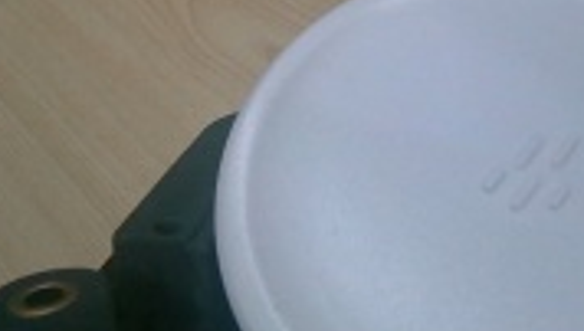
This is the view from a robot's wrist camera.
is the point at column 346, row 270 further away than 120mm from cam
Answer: No.
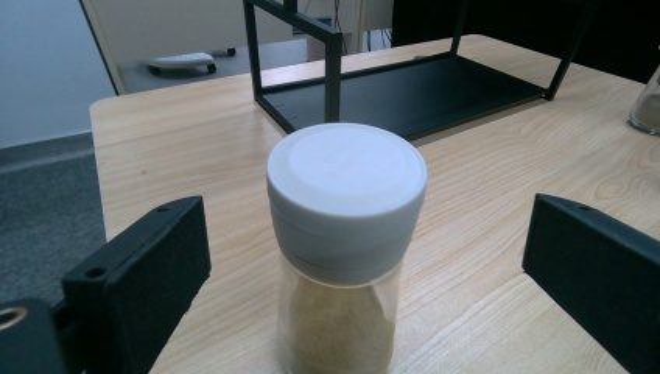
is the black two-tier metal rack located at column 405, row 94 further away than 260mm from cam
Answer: Yes.
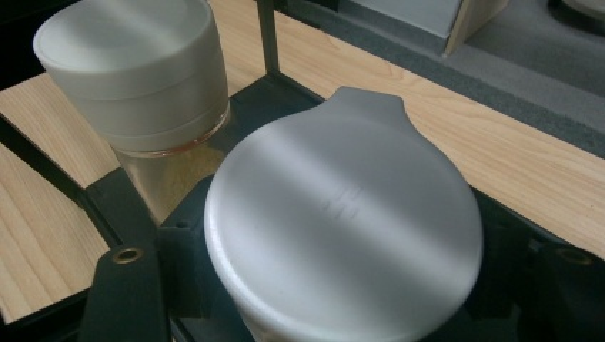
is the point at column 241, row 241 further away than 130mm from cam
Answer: No.
